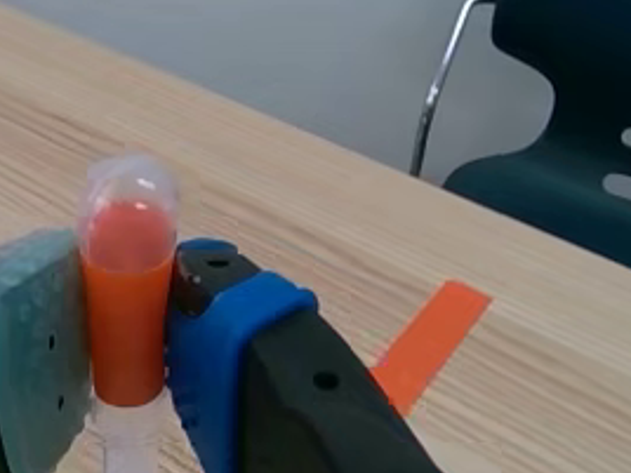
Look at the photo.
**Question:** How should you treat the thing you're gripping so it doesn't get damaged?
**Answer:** I should hold it upright with a gentle, steady grip and avoid squeezing it too hard.

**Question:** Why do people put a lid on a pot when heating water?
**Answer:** A lid traps heat, so the water boils sooner.

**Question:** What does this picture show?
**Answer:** A gripper is holding a small orange object with a clear, rounded top above a light wooden table.

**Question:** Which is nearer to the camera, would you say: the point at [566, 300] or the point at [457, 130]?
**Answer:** point at [566, 300]

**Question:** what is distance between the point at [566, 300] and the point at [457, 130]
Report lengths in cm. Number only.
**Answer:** 71.1

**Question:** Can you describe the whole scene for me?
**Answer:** My gripper, which has a blue band on one finger, is holding an upright orange and clear object over a light wood-grain table. A strip of orange tape is stuck to the tabletop. Behind the table there is a dark chair with a metal frame in front of a plain grey surface.

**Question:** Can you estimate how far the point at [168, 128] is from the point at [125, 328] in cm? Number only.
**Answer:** 35.0

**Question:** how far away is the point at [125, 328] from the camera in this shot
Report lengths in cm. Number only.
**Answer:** 10.6

